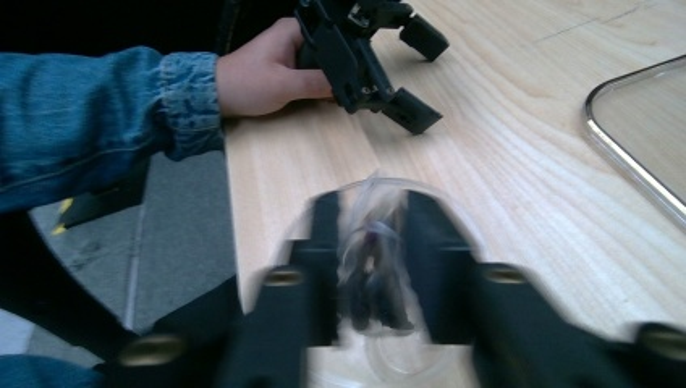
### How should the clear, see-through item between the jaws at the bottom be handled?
Grip it gently, since it looks light and squeezing hard could crush it or whatever is inside.

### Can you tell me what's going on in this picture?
A hand holds a black mechanical gripper on a light wood table, while blurry black jaws in the foreground close around a clear item with something dark in it.

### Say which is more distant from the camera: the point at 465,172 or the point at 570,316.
point at 465,172

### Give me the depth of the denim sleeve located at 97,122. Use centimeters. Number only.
27.7

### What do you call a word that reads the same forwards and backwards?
A palindrome

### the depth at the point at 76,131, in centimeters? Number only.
27.2

